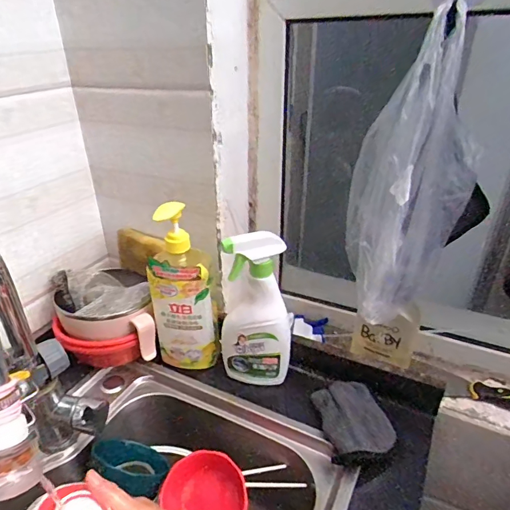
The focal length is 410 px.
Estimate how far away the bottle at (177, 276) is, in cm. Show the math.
Edges: (167, 201), (197, 371)
Physical span ~ 26.0 cm
Span in pixels = sqrt((197 - 167)**2 + (371 - 201)**2) = 173 px
Distance from the camera = focal length * physical span / span in pixels = 410 * 26.0 / 173 = 61.6 cm
